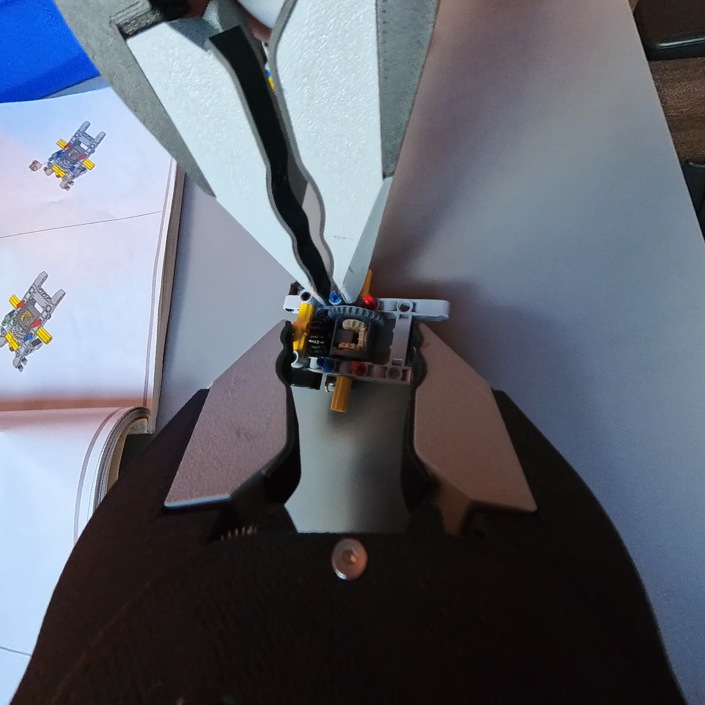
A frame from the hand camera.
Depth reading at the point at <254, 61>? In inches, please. 3.2 inches.
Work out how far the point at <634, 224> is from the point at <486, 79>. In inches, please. 5.2 inches.
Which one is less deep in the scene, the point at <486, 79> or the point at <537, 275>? The point at <537, 275>.
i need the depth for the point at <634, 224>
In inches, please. 6.1 inches.
